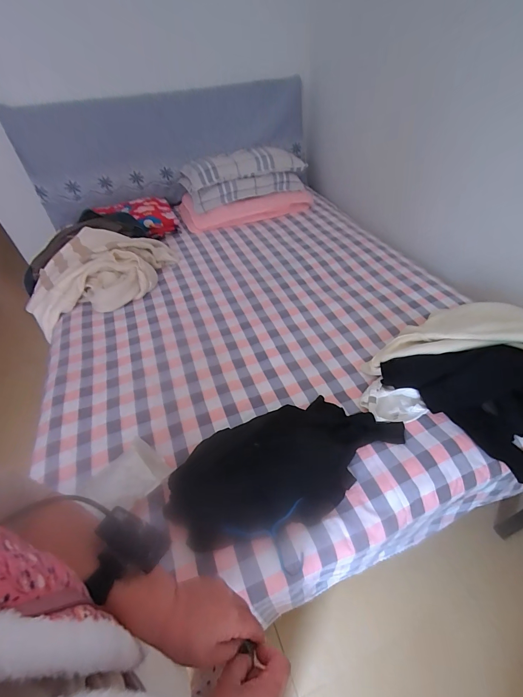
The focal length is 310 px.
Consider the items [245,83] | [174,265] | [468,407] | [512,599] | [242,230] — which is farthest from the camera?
[245,83]

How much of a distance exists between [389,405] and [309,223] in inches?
48.07

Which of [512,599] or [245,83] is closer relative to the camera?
[512,599]

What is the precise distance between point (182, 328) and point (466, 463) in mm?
968

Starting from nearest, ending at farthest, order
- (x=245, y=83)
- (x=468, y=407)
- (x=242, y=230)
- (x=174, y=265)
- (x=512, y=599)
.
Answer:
(x=468, y=407)
(x=512, y=599)
(x=174, y=265)
(x=242, y=230)
(x=245, y=83)

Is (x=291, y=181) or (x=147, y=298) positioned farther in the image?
(x=291, y=181)

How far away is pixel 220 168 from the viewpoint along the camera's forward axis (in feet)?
5.46

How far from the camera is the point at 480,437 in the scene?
76.3 centimetres

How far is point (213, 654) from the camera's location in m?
0.30

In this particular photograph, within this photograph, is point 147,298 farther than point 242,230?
No

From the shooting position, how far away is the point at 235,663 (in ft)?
1.04

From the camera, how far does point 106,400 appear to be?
93.9 centimetres

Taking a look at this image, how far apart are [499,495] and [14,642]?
120.8 centimetres

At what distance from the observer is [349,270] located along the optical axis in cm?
136.0

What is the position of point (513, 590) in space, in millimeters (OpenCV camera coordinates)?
(863, 828, 985)

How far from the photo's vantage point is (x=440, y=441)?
29.13 inches

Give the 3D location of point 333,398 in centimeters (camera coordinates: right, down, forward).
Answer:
(20.4, 14.3, 87.4)

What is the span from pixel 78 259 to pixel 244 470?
118.0 centimetres

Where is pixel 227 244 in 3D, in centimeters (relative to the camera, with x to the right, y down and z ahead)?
(-17.1, -52.8, 165.1)

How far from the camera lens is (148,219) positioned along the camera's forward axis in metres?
1.70

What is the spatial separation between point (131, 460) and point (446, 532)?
1.15 m

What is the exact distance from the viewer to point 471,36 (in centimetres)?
71.0

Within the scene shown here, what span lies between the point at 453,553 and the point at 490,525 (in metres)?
0.17
